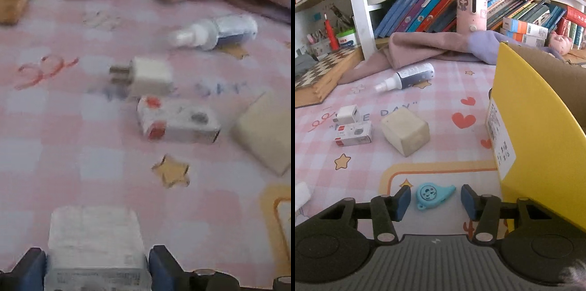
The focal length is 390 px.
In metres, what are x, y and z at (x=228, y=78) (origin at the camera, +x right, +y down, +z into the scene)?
(0.077, -0.061, 0.351)

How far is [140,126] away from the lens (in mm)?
272

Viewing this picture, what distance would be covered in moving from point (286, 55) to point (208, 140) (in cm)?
21.4

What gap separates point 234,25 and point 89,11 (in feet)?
0.475

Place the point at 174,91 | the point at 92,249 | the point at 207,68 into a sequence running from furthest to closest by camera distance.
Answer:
the point at 207,68, the point at 174,91, the point at 92,249

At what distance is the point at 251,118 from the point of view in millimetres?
278

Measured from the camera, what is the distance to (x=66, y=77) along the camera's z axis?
29.1cm

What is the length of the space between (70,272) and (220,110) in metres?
0.222

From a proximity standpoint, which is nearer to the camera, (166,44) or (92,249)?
(92,249)

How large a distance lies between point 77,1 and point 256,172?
0.813 ft

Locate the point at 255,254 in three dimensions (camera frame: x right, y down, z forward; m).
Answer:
(0.069, 0.066, 0.227)

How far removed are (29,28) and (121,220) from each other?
243 millimetres

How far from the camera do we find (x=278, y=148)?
10.69 inches

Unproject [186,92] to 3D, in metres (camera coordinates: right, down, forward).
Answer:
(0.034, -0.044, 0.318)

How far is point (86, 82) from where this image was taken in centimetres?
29.3

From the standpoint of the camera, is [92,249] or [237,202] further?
[237,202]

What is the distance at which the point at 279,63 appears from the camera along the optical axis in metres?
0.406

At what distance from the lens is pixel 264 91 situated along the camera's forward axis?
1.174 ft

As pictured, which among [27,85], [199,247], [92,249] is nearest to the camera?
[92,249]

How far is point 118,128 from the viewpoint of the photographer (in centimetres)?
26.7

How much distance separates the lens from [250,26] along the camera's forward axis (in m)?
0.386

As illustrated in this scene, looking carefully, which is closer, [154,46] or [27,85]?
[27,85]

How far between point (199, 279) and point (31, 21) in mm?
303
